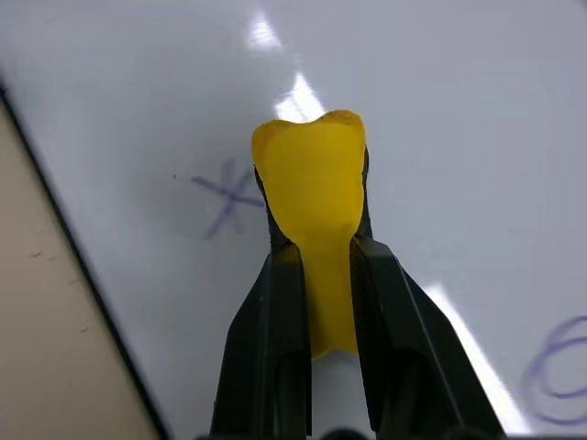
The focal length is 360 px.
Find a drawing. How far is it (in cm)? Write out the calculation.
Position in the image: (229, 190)
Opposite edges: (222, 170), (237, 232)
Size in the image = √((237 − 222)² + (232 − 170)²) = 64 px
Real size ≈ 2.9 cm
Distance from the camera = focal length × real size ÷ size in the image = 360 × 2.9 ÷ 64 = 16.3 cm
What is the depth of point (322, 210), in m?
0.101
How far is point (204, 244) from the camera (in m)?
0.155
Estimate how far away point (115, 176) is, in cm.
16.2
